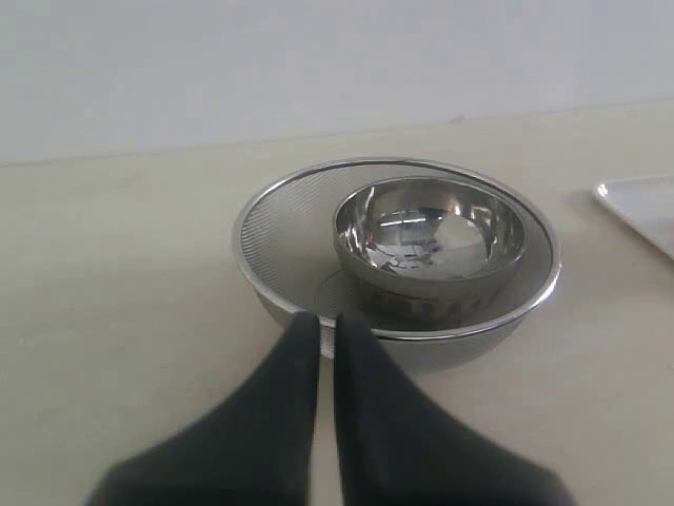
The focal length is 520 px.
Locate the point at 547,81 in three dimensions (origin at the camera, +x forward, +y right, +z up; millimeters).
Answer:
(714, 289, 201)

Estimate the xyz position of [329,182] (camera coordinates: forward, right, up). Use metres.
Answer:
(0.404, -0.005, 0.036)

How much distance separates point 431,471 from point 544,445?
0.276 metres

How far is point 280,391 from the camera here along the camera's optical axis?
3.17 inches

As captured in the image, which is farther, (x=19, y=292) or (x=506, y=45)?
(x=506, y=45)

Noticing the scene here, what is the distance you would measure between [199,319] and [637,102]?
70.9cm

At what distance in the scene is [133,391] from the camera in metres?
0.321

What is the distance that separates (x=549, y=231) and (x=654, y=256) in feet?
0.611

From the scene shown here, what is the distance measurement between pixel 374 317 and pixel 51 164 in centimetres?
45.4

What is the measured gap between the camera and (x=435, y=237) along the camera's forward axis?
35.6cm

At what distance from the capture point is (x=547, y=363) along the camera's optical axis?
1.119ft

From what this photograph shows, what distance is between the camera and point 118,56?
1.776 feet

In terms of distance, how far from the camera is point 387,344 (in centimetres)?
25.2

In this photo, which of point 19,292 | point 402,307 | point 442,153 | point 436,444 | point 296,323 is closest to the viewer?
point 436,444

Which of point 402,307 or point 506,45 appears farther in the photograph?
point 506,45

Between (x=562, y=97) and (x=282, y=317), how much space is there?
617 millimetres

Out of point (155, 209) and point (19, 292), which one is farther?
point (155, 209)

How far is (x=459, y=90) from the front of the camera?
2.240 ft

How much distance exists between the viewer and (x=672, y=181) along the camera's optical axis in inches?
22.07

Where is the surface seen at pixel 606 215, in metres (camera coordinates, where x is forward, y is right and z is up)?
(0.495, 0.256, 0.013)

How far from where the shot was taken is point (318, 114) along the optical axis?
642mm

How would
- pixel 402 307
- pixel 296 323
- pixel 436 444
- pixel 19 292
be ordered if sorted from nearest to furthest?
1. pixel 436 444
2. pixel 296 323
3. pixel 402 307
4. pixel 19 292

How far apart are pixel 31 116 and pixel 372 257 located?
42.4 centimetres
